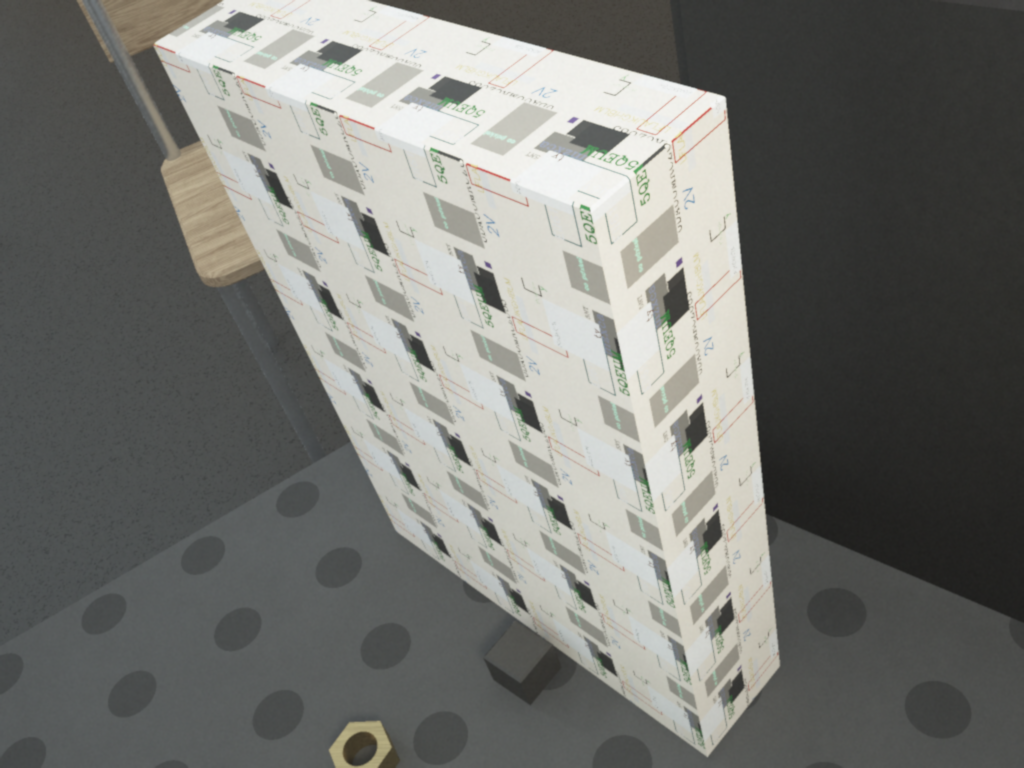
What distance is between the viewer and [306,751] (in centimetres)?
50.1

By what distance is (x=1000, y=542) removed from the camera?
440mm

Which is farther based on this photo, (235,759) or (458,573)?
(458,573)

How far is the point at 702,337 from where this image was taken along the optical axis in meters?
0.316

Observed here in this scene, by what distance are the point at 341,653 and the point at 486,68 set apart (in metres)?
0.325

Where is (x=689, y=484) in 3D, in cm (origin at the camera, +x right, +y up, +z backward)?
(5.7, -3.2, -34.6)

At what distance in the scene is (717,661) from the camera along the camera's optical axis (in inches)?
16.64

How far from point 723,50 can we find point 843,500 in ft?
0.734

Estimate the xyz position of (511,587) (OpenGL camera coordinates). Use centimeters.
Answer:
(0.0, -9.4, -49.8)

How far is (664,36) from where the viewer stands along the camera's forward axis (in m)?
2.709

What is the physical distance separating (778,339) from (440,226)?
18.3 centimetres

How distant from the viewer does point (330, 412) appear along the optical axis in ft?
6.639

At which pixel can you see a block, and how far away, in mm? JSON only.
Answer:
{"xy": [522, 662], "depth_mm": 482}

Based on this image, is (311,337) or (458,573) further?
(458,573)

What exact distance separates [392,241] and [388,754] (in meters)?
0.249

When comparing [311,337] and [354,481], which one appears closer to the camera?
[311,337]

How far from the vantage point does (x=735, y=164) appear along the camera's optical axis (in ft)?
1.277

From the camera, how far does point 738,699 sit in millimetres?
456
